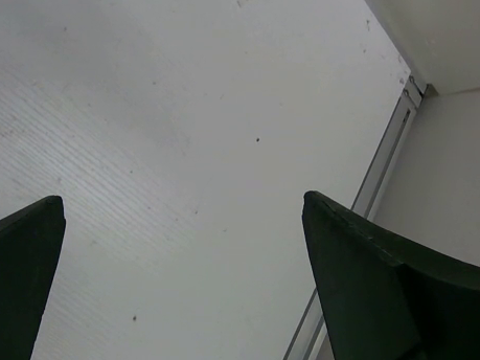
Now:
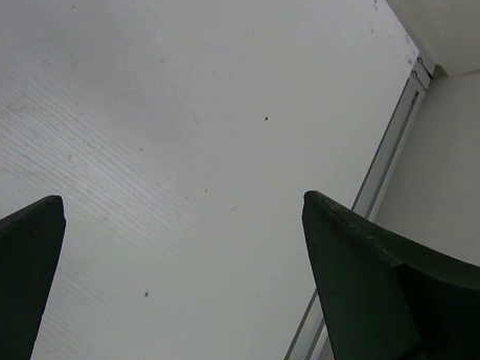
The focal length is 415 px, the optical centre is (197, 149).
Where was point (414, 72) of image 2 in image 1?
[406, 91]
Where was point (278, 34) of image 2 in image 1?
[271, 54]
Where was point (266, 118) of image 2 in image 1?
[257, 139]
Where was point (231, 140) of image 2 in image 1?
[223, 162]
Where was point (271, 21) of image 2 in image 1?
[264, 42]
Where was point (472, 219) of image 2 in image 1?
[462, 240]
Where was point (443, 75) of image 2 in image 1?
[435, 94]
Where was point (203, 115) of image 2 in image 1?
[194, 137]
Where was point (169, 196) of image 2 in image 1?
[160, 218]
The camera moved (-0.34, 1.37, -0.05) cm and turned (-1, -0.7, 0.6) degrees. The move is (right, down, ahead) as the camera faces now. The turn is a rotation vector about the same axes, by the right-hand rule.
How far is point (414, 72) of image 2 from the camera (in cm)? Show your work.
Match in image 1: (406, 91)
Lens distortion: small
Without the rotation = (406, 91) rotated by (1, 0.7, -0.6) degrees = (412, 81)
Disparity in y = 81 - 72 = 9 px, too small to triangulate
Depth: about 61.7 cm
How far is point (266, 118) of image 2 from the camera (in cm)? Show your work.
Match in image 1: (257, 139)
Lens distortion: small
Without the rotation = (257, 139) rotated by (1, 0.7, -0.6) degrees = (262, 131)
Disparity in y = 131 - 118 = 13 px
Pixels from centre = 131 - 149 = -18 px
Depth = (focal length * move down - pixels from centre * move ahead) / disparity = (415 * 1.37 - (-18) * (-0.05)) / 13 = (568.55 - 0.9) / 13 = 567.65 / 13 = 43.7 cm
